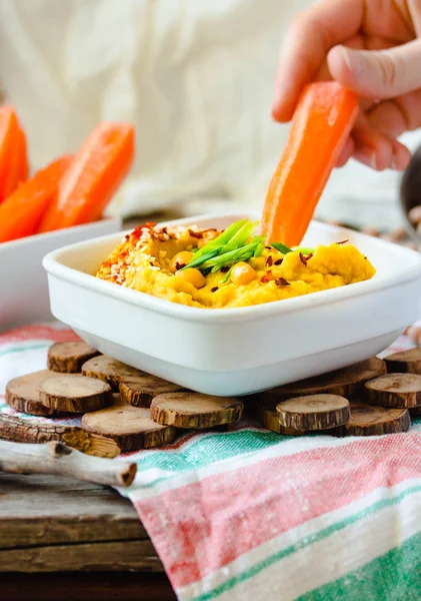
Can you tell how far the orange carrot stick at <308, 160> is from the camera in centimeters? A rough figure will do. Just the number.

54

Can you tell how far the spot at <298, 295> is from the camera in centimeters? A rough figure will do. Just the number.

47

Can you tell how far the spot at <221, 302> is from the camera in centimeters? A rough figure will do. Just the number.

47

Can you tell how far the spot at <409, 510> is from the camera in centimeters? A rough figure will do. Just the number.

43

